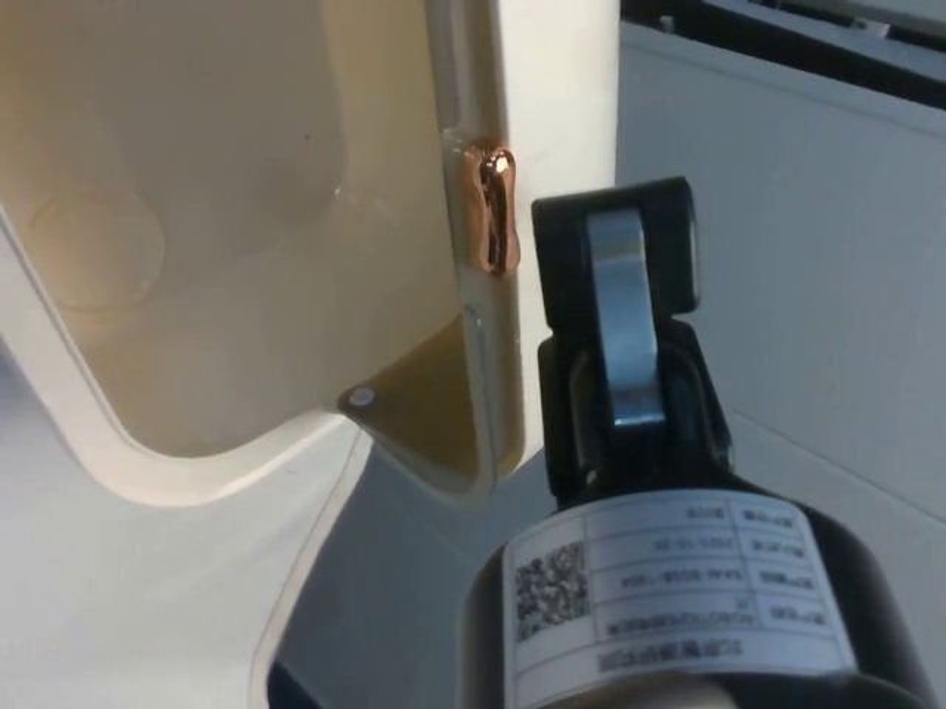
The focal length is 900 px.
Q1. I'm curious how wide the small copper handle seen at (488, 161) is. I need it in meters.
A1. around 0.013m

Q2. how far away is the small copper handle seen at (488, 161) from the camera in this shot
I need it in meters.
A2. around 0.254m

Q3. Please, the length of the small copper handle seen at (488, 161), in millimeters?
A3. around 42mm

